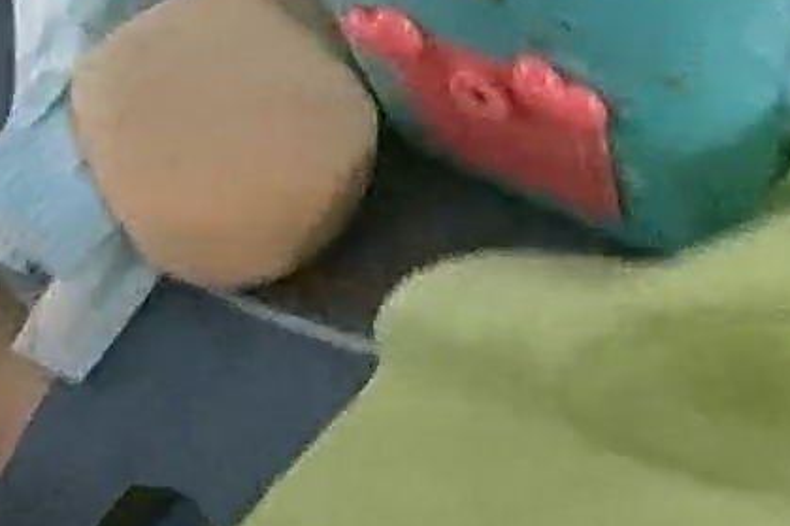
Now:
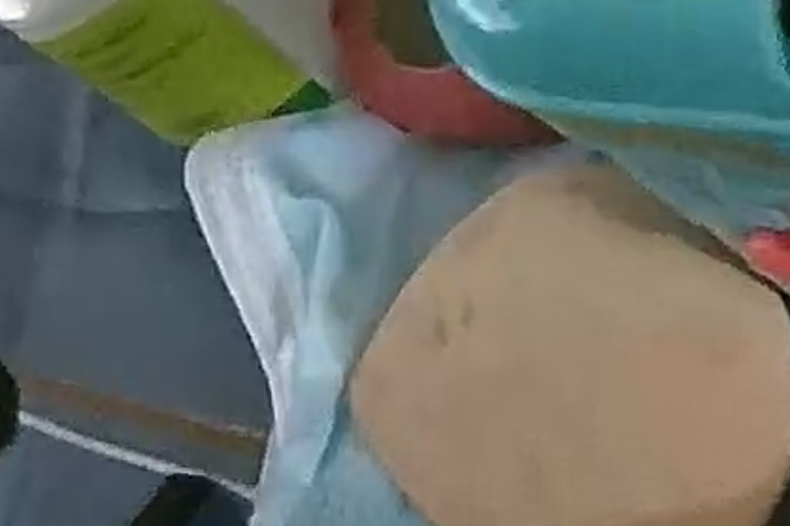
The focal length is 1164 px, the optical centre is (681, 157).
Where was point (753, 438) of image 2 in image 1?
[323, 183]
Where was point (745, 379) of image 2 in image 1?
[328, 129]
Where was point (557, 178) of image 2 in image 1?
out of view
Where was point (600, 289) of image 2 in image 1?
[259, 51]
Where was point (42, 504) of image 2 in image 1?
out of view
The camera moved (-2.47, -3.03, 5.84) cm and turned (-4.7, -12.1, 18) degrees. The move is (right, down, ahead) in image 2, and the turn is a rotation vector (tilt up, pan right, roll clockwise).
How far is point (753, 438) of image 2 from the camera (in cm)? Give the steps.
Same point in image 1: (323, 183)
Lens distortion: too large to triangulate
Estimated depth ≈ 12.5 cm
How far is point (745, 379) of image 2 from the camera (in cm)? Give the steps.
Same point in image 1: (328, 129)
Lens distortion: too large to triangulate
Estimated depth ≈ 12.6 cm
